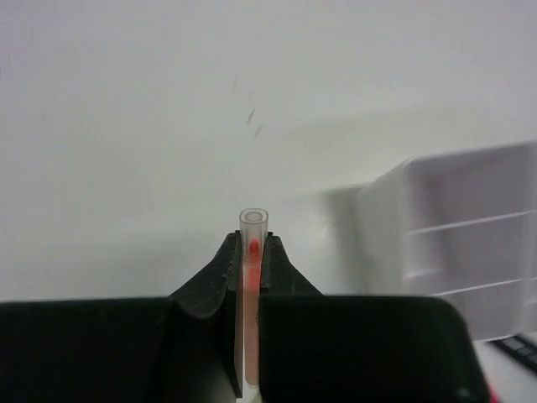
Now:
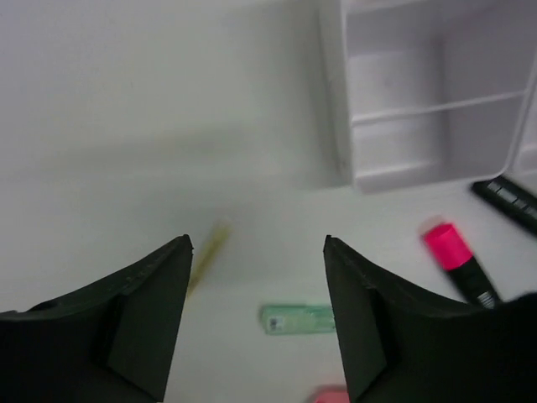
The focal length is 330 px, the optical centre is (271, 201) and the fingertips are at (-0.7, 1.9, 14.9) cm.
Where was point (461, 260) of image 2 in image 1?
out of view
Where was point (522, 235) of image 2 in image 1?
[526, 374]
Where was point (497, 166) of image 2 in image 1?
[508, 329]
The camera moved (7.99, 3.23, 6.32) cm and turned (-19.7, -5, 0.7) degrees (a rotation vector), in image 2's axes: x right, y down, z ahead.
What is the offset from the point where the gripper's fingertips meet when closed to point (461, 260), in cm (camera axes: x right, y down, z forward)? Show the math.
Match in image 1: out of view, so can't triangulate
Estimated depth ≈ 26.9 cm
Right of the camera = (x − centre x) × depth / focal length = (461 − 271) × 26.9 / 330 = 15.5 cm
Down from the camera = (y − centre y) × depth / focal length = (260 − 201) × 26.9 / 330 = 4.8 cm
Offset = (right, down, depth) − fingertips = (15.5, 4.8, 26.9) − (-0.7, 1.9, 14.9) = (16.2, 2.9, 12.0) cm
Between the fingers? no
